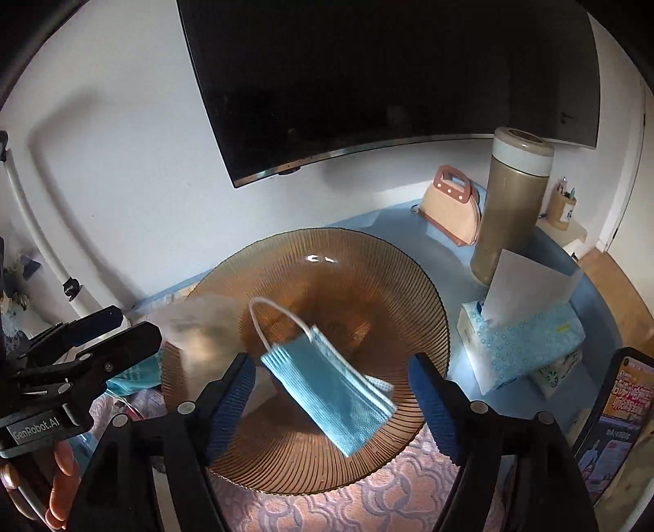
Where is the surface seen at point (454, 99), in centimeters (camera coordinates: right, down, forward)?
(16.1, -24.6, 22.7)

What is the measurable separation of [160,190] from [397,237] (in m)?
0.38

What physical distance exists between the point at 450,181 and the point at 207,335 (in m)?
0.38

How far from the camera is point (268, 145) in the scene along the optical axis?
0.23 meters

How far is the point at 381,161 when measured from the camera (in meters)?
0.38

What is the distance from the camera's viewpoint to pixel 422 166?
409 millimetres

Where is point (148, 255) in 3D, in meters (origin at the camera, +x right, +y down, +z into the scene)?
(-0.319, -0.060, 0.357)

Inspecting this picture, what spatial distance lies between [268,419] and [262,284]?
0.535ft

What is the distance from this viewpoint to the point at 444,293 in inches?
11.87

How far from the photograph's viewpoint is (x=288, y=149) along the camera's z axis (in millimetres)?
235

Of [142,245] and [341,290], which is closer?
[341,290]

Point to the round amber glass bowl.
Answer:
[368, 262]

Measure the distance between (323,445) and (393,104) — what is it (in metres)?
0.35

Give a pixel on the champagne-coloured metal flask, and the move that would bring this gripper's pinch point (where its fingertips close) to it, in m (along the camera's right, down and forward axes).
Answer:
(507, 209), offset (0.189, -0.123, 0.083)

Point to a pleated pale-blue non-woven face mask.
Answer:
(331, 389)

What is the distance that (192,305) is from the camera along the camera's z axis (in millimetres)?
213

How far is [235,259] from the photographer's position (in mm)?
290

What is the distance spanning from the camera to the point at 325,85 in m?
0.19

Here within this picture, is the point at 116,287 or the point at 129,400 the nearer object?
the point at 129,400

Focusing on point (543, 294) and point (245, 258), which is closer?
point (543, 294)
